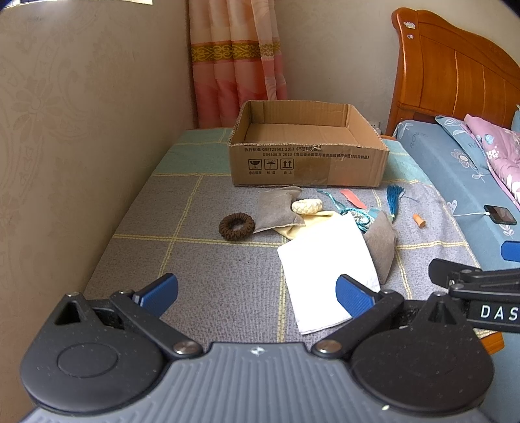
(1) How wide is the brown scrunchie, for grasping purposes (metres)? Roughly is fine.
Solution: 0.05 metres
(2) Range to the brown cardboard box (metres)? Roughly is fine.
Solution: 0.34 metres
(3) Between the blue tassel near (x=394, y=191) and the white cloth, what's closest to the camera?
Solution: the white cloth
